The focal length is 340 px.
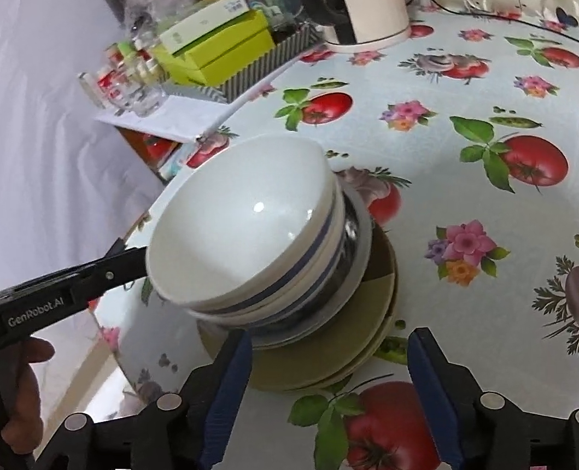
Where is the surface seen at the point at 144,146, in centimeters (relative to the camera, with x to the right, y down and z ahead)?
(-48.6, -29.4, 101.7)

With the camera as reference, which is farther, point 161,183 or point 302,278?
point 161,183

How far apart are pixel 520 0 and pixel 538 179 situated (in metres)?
0.420

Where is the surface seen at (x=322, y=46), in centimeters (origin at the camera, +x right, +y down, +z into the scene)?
(4.9, -32.7, 51.4)

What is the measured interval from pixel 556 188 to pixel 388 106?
0.662ft

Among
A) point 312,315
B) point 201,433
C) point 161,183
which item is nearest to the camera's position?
point 201,433

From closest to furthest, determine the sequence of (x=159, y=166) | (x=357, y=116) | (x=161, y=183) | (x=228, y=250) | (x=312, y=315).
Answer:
(x=312, y=315) → (x=228, y=250) → (x=357, y=116) → (x=159, y=166) → (x=161, y=183)

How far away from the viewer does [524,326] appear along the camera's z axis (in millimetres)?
169

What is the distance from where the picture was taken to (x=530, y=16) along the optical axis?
14.87 inches

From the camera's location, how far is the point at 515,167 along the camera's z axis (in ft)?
0.775

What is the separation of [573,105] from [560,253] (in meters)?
0.206

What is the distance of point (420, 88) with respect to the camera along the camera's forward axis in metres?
0.346

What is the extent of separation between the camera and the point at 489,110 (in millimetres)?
286

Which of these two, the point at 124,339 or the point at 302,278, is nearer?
the point at 302,278

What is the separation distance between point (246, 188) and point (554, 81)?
38.0 centimetres

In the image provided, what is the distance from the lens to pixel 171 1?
0.642 m

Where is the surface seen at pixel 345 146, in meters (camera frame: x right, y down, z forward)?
(0.055, -0.090, 0.329)

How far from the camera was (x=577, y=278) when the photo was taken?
0.545ft

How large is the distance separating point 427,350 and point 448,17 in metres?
0.605

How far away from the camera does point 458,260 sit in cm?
21.4

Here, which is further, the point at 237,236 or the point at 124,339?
the point at 124,339

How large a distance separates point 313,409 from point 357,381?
0.034 meters

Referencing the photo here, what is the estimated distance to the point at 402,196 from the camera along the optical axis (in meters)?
0.266
